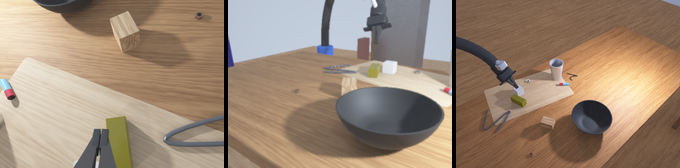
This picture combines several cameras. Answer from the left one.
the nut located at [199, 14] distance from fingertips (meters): 0.292
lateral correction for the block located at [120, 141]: right
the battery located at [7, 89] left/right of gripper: left
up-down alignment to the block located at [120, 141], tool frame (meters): 0.052 down
